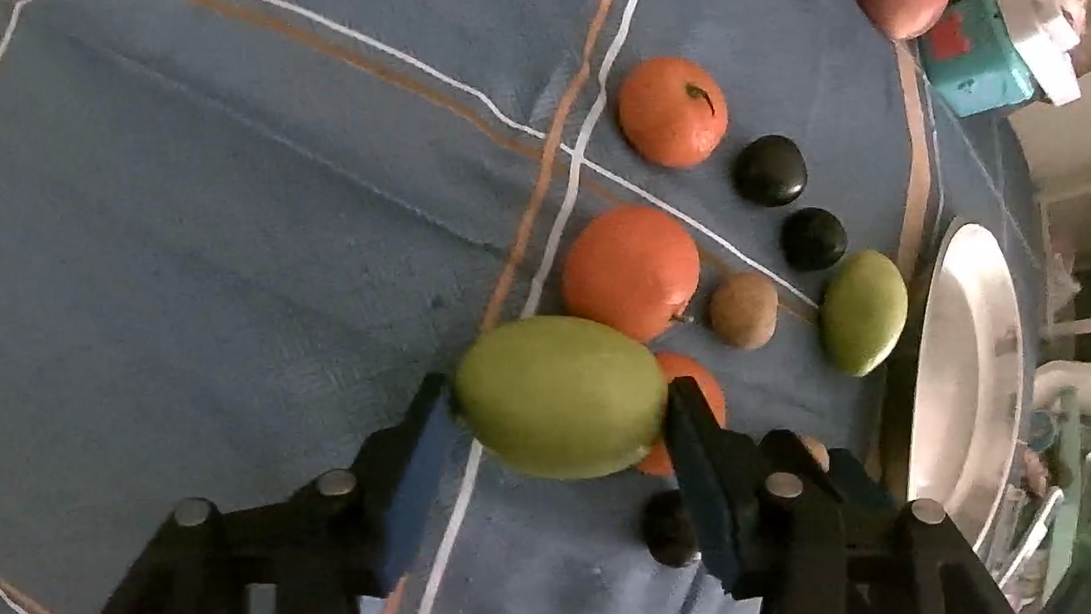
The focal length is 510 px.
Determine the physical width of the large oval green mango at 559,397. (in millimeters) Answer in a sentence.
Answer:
The real-world width of the large oval green mango at 559,397 is close to 49 mm.
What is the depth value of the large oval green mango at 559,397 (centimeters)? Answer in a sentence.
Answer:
Measured from the camera, the large oval green mango at 559,397 is 10.4 cm away.
